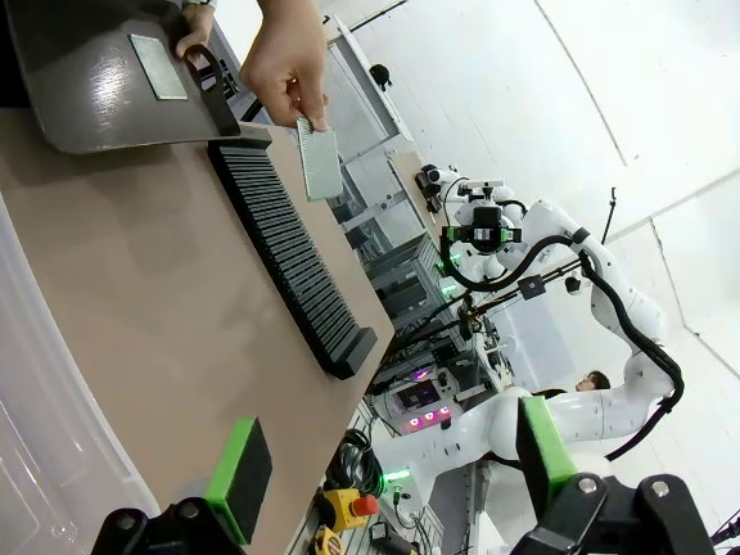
[request] Tell me the distance between the camera and the spot at pixel (520, 120).
[reply] 395.2 centimeters.
[request] In the actual world, the spot at pixel (520, 120) is how far from the spot at pixel (519, 28)?
[reply] 86.1 centimeters.
[request] How far does the spot at pixel (519, 28) lie from the point of view of this shot?
[reply] 364.3 centimeters.
[request] What's the distance to the spot at pixel (667, 302) from the camera position?
[reply] 408.6 centimeters.
[request] Find the distance between the spot at pixel (284, 316) and the camera.
[reply] 74.3 centimeters.
[request] Is the spot at pixel (280, 493) farther from the camera than the spot at pixel (58, 170), or is it the other way around?
[reply] The spot at pixel (280, 493).
[request] What depth would a depth sensor at the camera report for the spot at pixel (53, 1)?
[reply] 41.8 centimeters.
[request] Find the distance between the spot at pixel (284, 316) and the spot at pixel (280, 493).
[reply] 29.6 centimeters.
